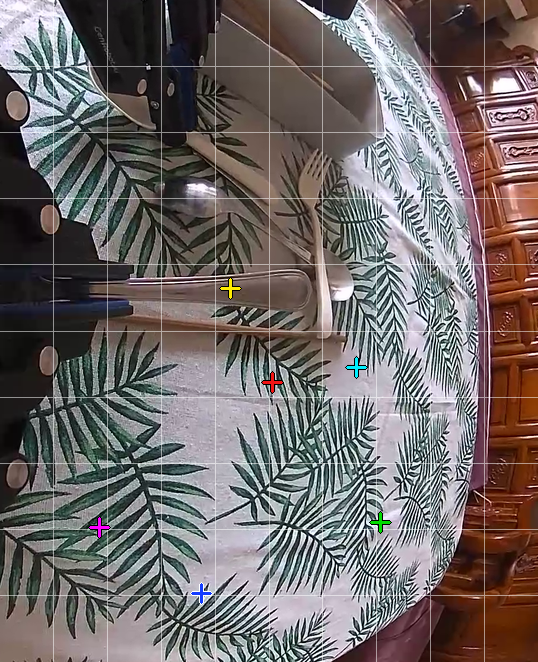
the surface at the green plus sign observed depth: 326 mm
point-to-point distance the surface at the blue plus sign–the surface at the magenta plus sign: 88 mm
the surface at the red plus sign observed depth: 237 mm
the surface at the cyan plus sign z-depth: 303 mm
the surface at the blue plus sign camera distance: 188 mm
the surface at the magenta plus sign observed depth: 153 mm
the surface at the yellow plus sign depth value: 146 mm
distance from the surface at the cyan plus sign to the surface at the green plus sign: 172 mm
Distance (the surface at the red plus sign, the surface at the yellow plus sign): 105 mm
